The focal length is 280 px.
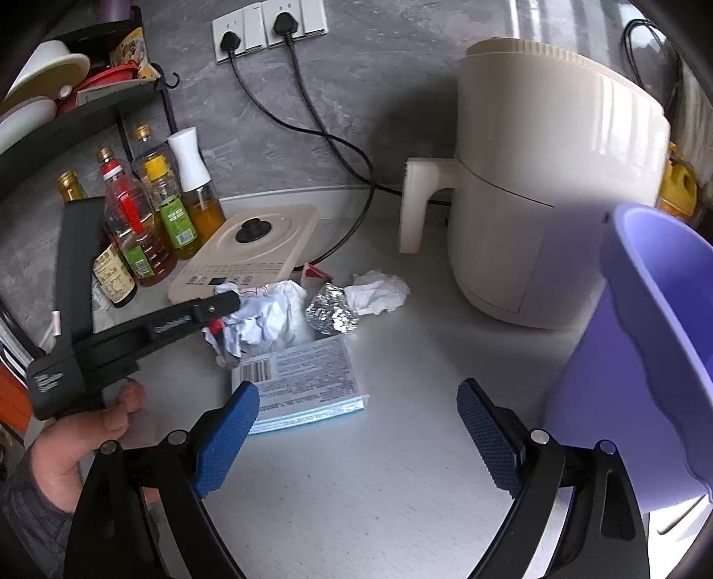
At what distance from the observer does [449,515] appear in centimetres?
13.8

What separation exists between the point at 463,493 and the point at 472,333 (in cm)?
14.7

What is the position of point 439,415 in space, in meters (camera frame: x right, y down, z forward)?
(0.065, 0.086, 0.195)

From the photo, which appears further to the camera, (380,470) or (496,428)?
(380,470)

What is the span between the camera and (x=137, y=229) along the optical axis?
30.2 cm

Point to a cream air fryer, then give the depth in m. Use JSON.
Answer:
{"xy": [548, 192], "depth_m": 0.143}

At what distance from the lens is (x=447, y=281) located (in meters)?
0.300

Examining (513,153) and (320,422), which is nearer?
(513,153)

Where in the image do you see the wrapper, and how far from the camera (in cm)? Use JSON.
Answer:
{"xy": [263, 319], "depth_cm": 21.7}

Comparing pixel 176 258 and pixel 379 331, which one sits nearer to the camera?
pixel 379 331

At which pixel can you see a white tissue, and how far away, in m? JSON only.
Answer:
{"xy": [379, 296], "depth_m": 0.258}

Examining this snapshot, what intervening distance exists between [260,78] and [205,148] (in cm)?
16.3

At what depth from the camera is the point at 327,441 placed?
18.9 centimetres

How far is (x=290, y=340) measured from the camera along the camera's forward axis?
0.802 ft

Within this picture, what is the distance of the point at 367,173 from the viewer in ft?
1.245

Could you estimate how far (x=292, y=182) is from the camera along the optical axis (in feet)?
1.337

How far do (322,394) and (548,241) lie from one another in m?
0.207

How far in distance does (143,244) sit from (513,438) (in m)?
0.472

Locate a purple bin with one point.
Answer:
(655, 348)

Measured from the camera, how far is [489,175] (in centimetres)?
17.2

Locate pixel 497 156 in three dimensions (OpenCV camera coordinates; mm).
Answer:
(101, -107, 157)
